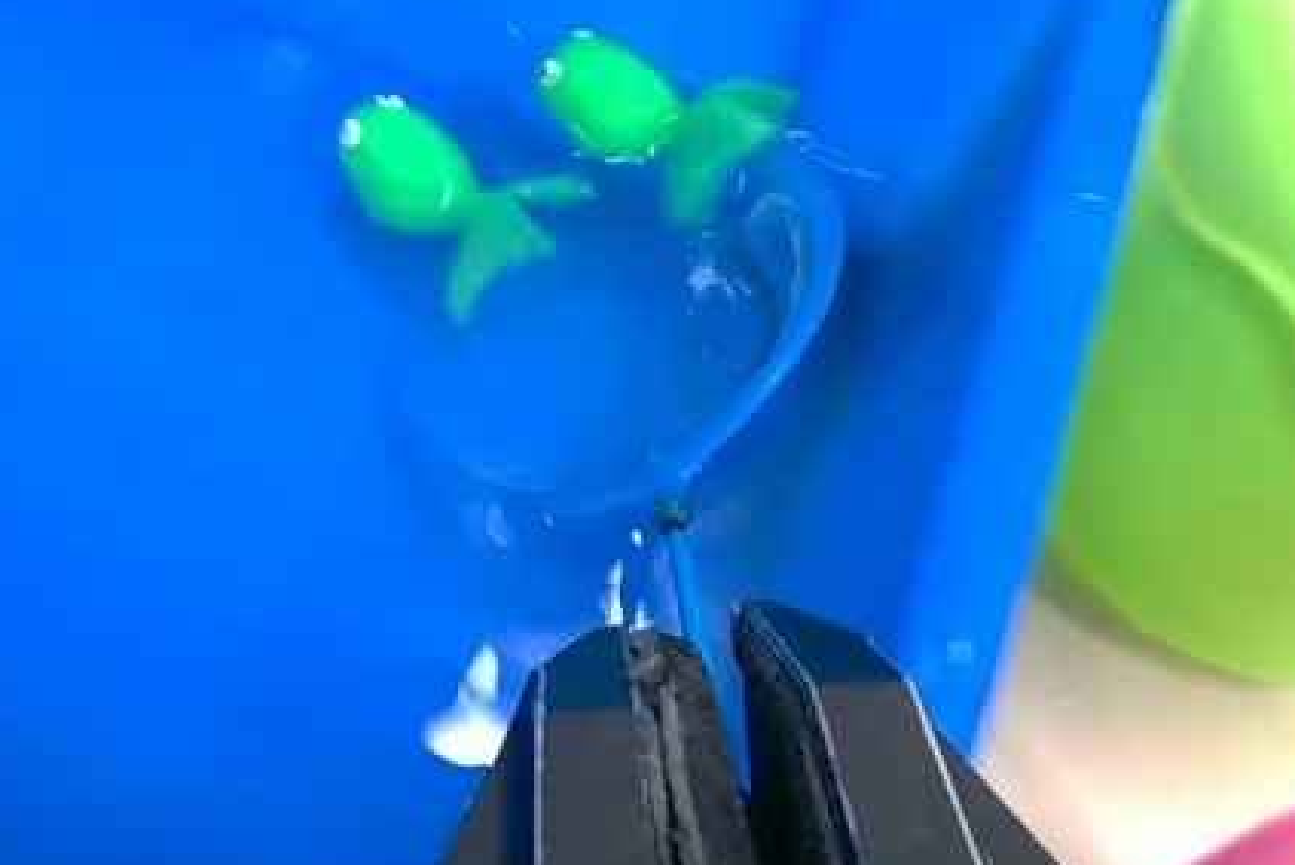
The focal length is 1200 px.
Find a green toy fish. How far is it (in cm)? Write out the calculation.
Pixel: (410, 172)
Opposite edges: (396, 95), (530, 262)
Apparent span = √((530 - 396)² + (262 - 95)²) = 214 px
Actual span ≈ 3.4 cm
Distance = focal length · actual span / apparent span = 1200 · 3.4 / 214 = 19.1 cm
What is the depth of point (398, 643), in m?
0.17
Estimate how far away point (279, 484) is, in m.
0.18
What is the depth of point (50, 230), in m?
0.19
